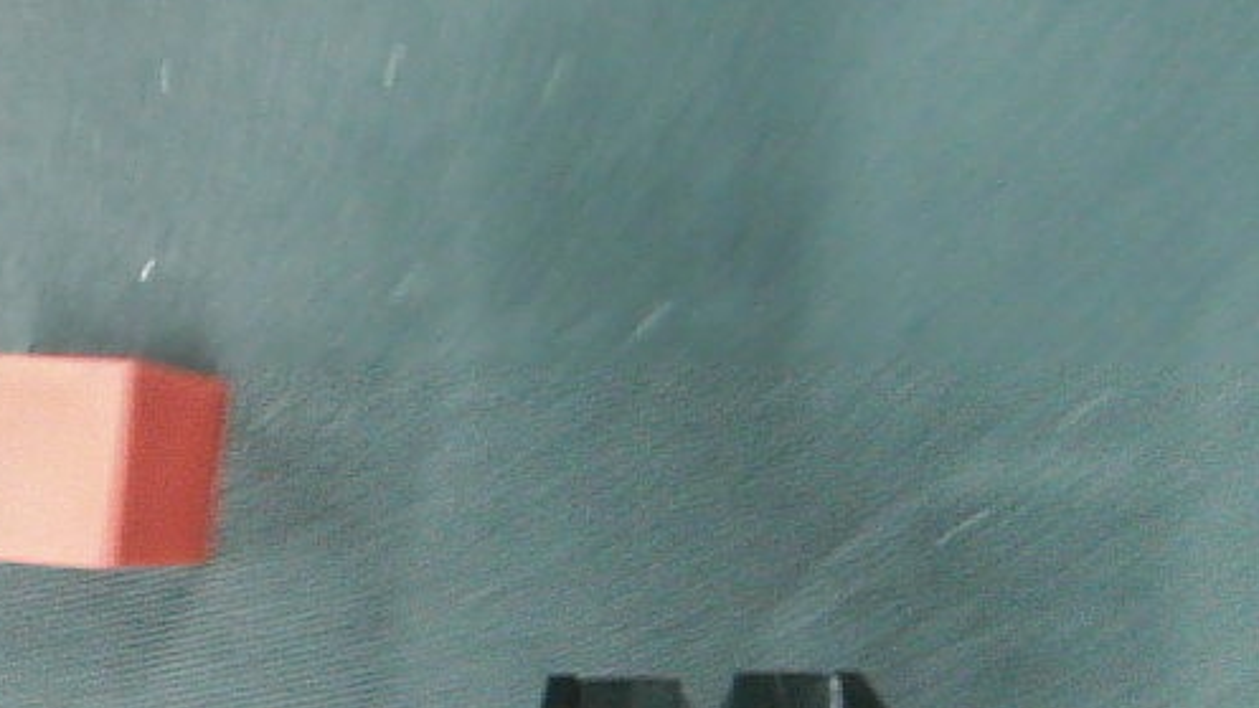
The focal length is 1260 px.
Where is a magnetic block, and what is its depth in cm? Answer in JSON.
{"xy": [64, 458], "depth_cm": 21.1}
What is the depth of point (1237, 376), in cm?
22.6
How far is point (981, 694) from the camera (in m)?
0.23
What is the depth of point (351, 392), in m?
0.24
